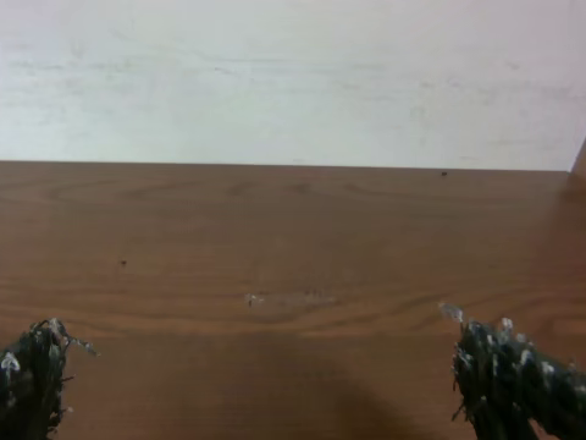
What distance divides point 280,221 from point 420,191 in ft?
0.750

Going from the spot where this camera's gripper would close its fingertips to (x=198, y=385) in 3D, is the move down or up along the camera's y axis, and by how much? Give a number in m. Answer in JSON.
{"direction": "down", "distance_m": 0.083}

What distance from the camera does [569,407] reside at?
0.220ft

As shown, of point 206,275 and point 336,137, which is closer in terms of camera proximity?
point 206,275

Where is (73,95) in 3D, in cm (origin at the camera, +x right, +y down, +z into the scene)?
(-30.9, -17.6, 52.7)

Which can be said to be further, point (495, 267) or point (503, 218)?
point (503, 218)

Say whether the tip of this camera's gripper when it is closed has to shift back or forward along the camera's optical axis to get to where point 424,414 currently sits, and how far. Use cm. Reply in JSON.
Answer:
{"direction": "forward", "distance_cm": 18.6}

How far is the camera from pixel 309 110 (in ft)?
1.926

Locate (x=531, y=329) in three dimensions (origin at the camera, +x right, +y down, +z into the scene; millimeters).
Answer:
(206, 95, 367)

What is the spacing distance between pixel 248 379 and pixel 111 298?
0.478 feet

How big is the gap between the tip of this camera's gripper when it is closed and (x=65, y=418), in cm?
22.2

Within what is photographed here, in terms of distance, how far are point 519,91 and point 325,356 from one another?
524mm

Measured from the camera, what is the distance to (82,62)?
0.508 m

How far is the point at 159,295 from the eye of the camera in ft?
1.145

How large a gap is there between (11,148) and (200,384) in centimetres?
50.2

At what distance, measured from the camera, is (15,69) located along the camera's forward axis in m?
0.499

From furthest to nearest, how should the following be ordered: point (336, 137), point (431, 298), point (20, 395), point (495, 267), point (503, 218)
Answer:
point (336, 137), point (503, 218), point (495, 267), point (431, 298), point (20, 395)

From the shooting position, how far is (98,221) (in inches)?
17.35

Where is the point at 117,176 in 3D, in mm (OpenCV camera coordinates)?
(-252, -62, 545)

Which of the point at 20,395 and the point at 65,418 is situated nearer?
the point at 20,395

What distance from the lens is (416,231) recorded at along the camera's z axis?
1.614 ft

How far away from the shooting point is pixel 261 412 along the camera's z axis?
26.5cm

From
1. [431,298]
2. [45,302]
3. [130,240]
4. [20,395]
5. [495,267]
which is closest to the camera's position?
[20,395]

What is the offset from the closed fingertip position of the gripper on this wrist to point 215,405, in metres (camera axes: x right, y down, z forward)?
(-0.042, 0.091, 0.170)

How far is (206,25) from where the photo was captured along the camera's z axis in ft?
1.672

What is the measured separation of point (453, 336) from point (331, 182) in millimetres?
295

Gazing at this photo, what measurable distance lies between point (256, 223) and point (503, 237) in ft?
0.969
